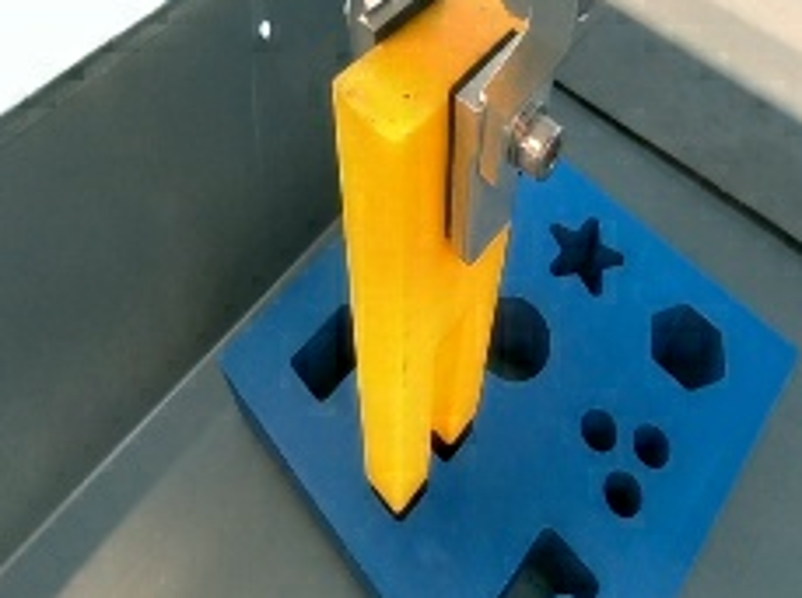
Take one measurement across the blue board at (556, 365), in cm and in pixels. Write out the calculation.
Real size ≈ 22.7 cm
Edge pixels: (376, 590), (659, 238)
Size in pixels = √((659 − 376)² + (590 − 238)²) = 452 px
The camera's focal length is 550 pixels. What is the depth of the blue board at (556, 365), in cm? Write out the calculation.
Depth = focal length × real size ÷ size in pixels = 550 × 22.7 ÷ 452 = 27.6 cm
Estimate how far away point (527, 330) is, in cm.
32.9
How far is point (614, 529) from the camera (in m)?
0.258
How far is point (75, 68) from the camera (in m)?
0.263
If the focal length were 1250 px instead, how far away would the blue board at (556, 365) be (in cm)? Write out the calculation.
Depth = focal length × real size ÷ size in pixels = 1250 × 22.7 ÷ 452 = 62.8 cm
